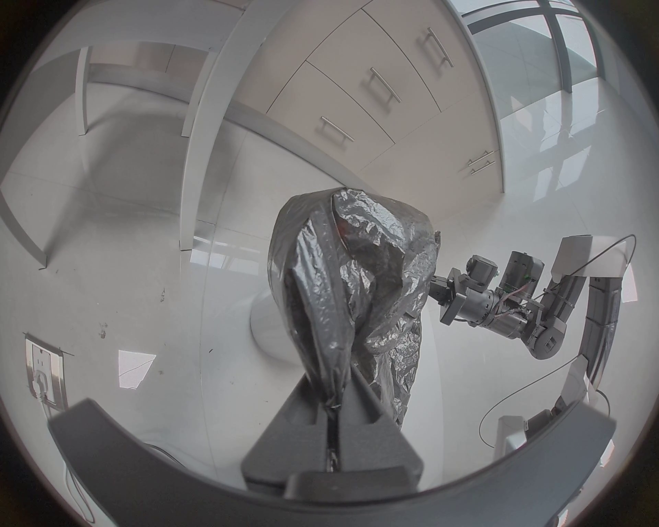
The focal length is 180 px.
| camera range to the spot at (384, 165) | 71.4 centimetres |
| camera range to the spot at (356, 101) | 45.5 centimetres |
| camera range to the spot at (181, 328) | 25.9 centimetres |
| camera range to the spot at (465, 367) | 81.2 centimetres |
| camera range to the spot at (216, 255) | 35.6 centimetres |
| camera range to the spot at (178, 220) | 31.5 centimetres |
